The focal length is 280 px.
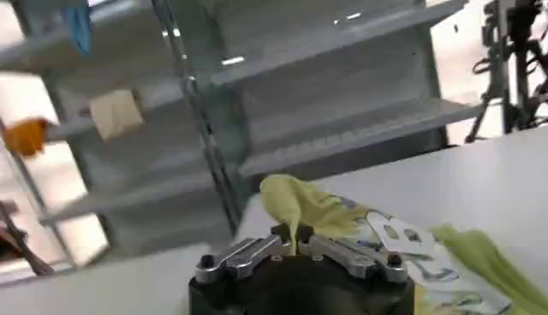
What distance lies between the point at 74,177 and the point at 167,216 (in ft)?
2.557

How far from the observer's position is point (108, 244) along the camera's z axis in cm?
167.9

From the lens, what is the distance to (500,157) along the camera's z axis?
0.473m

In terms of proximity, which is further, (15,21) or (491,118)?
(15,21)

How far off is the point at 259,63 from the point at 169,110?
67.0 cm

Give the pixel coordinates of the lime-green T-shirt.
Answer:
(342, 218)

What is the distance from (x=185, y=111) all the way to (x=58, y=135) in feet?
1.787

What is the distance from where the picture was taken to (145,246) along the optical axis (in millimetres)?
1566

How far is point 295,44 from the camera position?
1339 millimetres

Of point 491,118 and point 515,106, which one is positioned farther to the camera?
point 491,118

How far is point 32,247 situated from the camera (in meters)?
2.005

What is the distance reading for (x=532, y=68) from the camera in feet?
3.434

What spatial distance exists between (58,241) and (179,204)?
1107mm

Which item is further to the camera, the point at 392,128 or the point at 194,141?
the point at 194,141

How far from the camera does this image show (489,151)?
502 millimetres

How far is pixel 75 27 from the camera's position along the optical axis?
1033 mm

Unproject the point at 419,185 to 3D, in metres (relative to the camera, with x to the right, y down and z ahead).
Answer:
(0.238, 0.040, 0.461)

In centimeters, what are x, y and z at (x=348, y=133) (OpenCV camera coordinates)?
(29.9, -11.4, 115.5)
